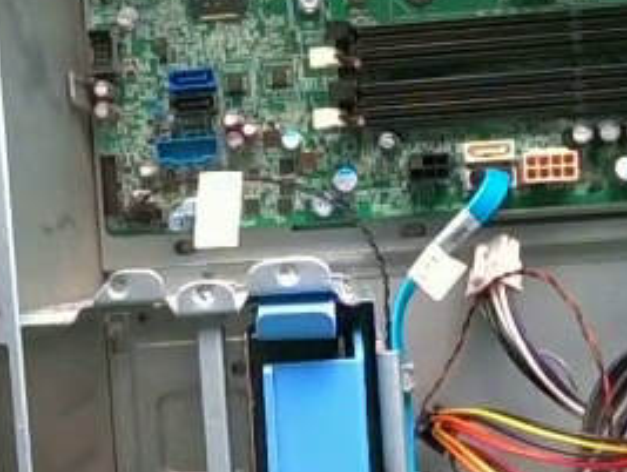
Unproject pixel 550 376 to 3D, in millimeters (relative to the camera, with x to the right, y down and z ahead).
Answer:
(78, 47, 308)

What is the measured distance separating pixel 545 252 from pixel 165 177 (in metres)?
0.142

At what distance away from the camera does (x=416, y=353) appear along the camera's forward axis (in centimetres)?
34.4

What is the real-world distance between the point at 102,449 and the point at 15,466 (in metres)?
0.144

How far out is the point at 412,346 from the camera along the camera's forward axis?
344 mm

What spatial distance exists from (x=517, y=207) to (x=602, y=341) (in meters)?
0.060

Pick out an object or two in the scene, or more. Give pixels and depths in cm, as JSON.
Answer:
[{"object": "case", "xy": [52, 55], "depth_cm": 30.3}]

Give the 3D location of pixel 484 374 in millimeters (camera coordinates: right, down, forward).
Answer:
(63, 51, 343)

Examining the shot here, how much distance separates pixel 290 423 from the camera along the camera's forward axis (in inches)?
7.65

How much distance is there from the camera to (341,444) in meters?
0.194

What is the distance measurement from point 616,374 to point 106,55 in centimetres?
20.6

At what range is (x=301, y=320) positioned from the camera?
189mm

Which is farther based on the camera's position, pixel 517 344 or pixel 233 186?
pixel 517 344

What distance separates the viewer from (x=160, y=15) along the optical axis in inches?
13.28

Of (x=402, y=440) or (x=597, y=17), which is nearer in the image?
(x=402, y=440)

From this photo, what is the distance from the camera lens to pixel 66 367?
29.7 centimetres

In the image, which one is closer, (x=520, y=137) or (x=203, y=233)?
(x=203, y=233)

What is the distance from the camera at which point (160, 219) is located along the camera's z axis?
0.335 meters
